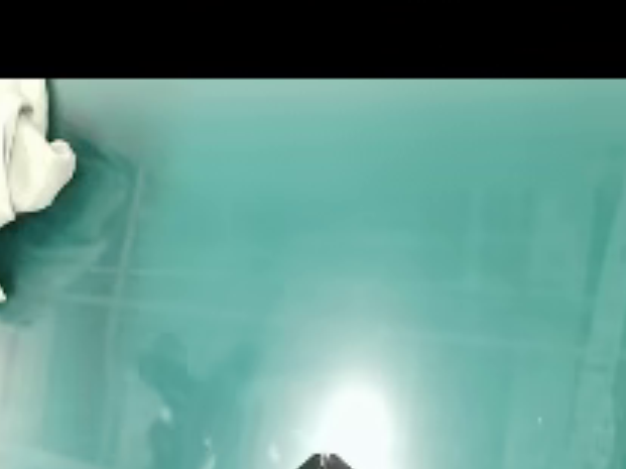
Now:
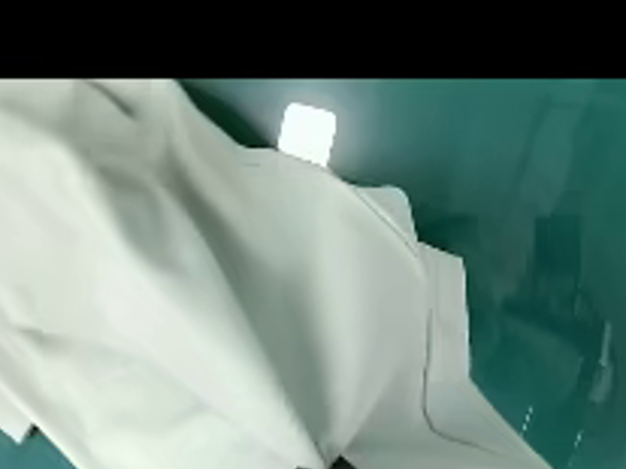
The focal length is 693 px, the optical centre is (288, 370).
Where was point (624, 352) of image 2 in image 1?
out of view
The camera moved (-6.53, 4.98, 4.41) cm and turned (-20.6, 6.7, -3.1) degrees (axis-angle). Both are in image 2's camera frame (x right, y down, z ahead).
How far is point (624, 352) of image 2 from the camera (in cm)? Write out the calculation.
In image 1: out of view, so can't triangulate
Estimated depth: about 33.1 cm
